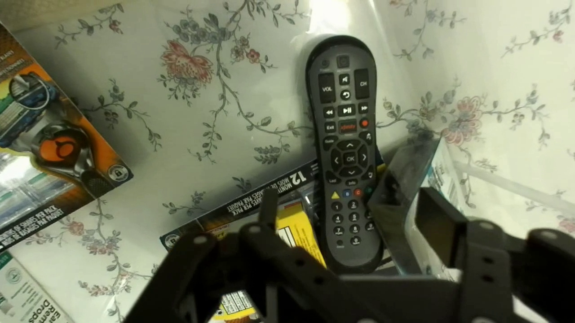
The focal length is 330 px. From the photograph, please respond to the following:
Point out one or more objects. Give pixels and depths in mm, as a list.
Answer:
- razor pack (63, 134): 237 mm
- dark-topped package (406, 177): 240 mm
- yellow box (305, 233): 257 mm
- Xfinity remote (346, 152): 253 mm

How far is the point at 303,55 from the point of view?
0.26m

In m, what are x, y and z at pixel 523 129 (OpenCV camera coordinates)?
(0.207, -0.031, 0.293)

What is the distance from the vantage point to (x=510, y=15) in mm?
255

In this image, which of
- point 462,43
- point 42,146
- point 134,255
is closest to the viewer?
point 42,146

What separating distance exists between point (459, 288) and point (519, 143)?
0.890 ft

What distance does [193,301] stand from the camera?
91 mm

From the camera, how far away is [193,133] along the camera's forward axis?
10.70 inches

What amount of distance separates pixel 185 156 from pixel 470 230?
0.734 feet

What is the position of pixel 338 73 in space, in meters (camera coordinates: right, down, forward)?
(0.035, -0.065, 0.235)

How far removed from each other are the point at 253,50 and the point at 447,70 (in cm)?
15.7

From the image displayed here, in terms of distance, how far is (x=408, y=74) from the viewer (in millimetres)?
268

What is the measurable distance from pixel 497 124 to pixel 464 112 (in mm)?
35

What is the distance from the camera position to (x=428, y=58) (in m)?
0.26

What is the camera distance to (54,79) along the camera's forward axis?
0.807ft

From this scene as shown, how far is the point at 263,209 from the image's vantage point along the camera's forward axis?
137 mm

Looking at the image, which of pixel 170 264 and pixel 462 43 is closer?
pixel 170 264

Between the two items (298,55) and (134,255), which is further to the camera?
(134,255)
